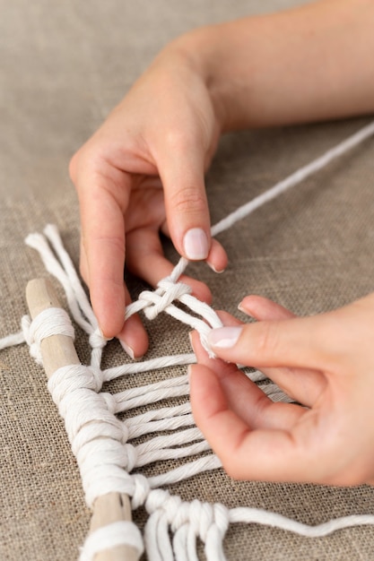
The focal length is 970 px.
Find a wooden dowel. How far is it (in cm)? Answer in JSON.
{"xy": [53, 362], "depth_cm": 44.0}
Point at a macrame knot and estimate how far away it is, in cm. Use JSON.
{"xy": [162, 297], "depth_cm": 46.0}
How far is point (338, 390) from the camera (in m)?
0.391
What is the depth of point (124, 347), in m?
0.464
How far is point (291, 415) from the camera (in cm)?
40.5
